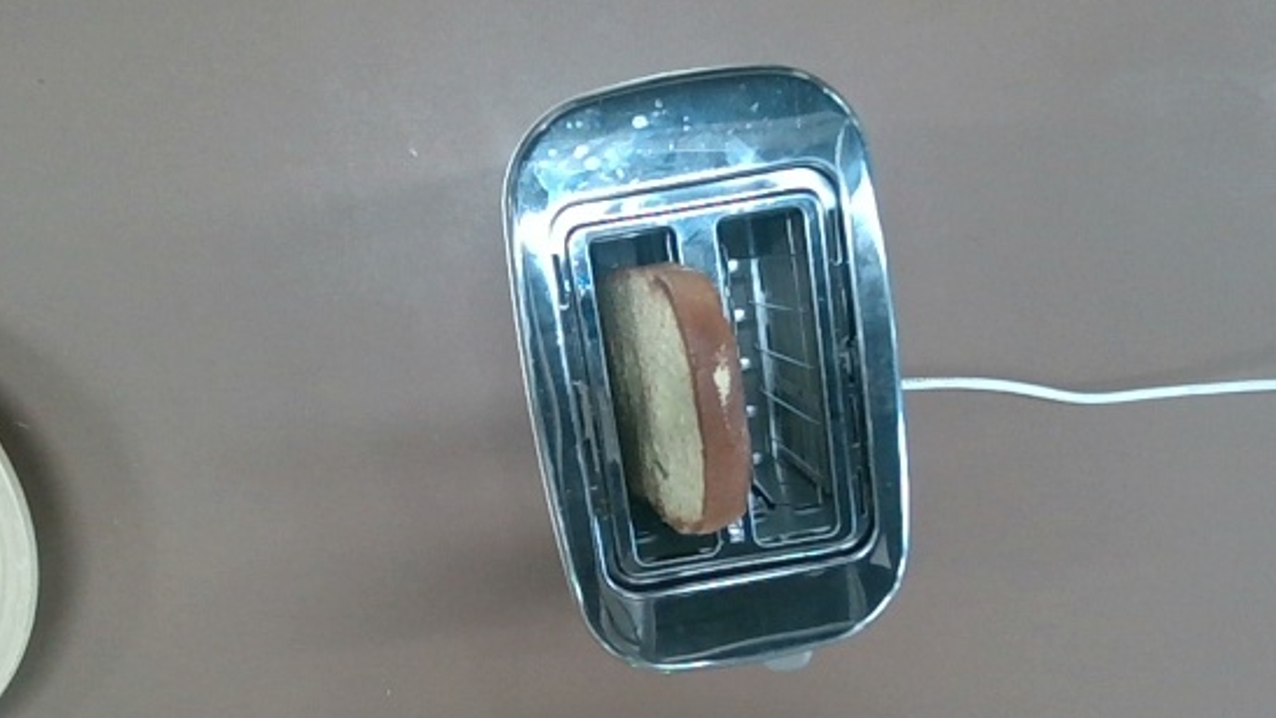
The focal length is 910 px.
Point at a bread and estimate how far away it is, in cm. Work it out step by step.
Position in the image: (670, 339)
Opposite edges: (659, 265), (699, 532)
Apparent span = √((699 - 659)² + (532 - 265)²) = 270 px
Real span ≈ 10.1 cm
Distance = focal length · real span / apparent span = 910 · 10.1 / 270 = 34.0 cm
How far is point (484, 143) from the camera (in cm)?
52.6
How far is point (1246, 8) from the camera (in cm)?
52.1
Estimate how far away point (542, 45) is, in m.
0.52
